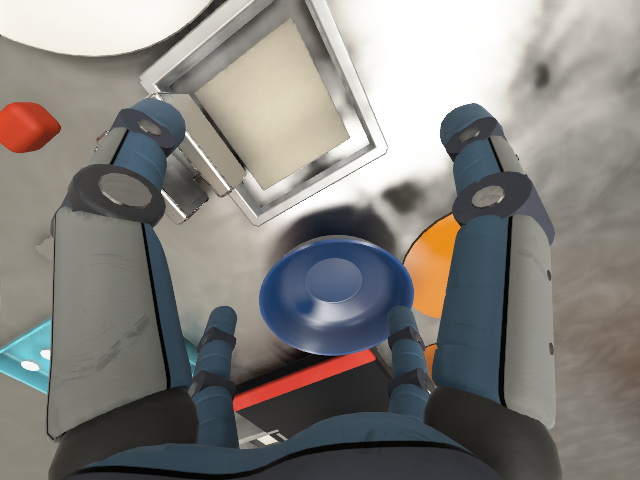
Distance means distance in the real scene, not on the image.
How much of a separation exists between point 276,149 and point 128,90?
117mm

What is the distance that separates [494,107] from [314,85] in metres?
0.146

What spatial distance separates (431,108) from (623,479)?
102.7cm

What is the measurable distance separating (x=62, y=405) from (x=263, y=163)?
7.91 inches

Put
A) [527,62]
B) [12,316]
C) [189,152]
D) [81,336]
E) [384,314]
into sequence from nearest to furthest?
1. [81,336]
2. [189,152]
3. [527,62]
4. [384,314]
5. [12,316]

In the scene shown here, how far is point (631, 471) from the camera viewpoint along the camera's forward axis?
0.578 metres

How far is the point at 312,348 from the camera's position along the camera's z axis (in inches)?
10.86

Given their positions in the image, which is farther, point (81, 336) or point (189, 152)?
point (189, 152)

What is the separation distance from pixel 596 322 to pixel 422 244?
28.8 cm

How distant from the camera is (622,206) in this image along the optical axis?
0.245m

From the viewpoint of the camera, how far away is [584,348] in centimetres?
35.3

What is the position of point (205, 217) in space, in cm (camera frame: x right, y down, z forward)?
(-11.2, -2.2, 24.2)

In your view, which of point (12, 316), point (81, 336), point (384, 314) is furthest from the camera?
point (12, 316)

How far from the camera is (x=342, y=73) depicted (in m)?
0.170

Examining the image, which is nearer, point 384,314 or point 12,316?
point 384,314

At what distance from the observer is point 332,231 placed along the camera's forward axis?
25.2cm

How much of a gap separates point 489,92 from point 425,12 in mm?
77

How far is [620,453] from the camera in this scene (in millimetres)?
528

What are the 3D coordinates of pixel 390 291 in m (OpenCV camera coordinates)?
(0.076, 0.055, 0.266)

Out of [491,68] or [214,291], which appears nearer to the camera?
[491,68]

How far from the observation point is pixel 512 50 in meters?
0.182

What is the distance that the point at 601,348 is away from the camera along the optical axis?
353 millimetres

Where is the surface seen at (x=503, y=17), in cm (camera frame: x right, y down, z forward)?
(12.8, -15.5, 17.3)
